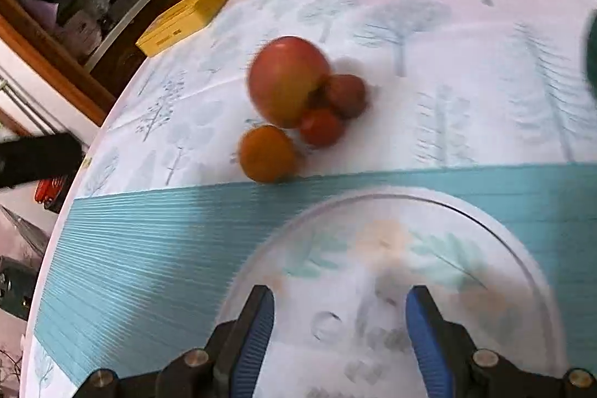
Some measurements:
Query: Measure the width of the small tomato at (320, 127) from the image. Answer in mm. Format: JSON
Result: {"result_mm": 29}
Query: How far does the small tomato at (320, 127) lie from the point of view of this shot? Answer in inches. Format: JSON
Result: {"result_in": 8.8}
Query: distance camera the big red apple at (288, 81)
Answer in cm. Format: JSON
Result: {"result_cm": 21.3}
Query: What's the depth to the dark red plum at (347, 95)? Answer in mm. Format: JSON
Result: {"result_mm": 222}
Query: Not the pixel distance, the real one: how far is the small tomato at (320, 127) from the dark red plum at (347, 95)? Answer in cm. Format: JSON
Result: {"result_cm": 2.9}
